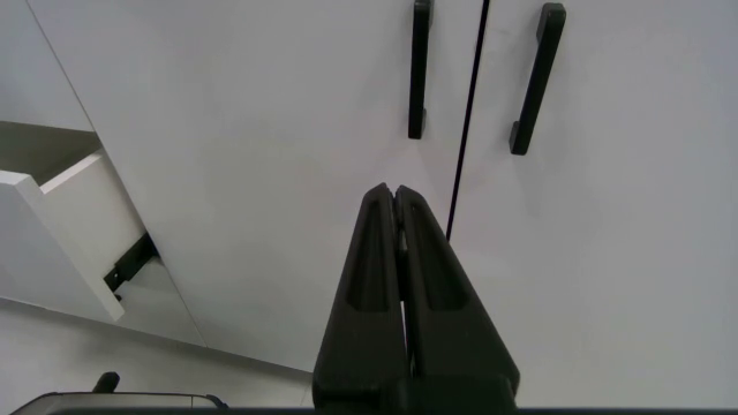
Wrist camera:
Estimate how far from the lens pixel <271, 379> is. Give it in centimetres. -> 69.2
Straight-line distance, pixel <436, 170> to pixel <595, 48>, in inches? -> 5.4
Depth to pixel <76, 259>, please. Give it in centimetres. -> 42.4
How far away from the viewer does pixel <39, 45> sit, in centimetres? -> 35.0
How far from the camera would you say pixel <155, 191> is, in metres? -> 0.435
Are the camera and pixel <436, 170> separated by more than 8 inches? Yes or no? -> Yes.
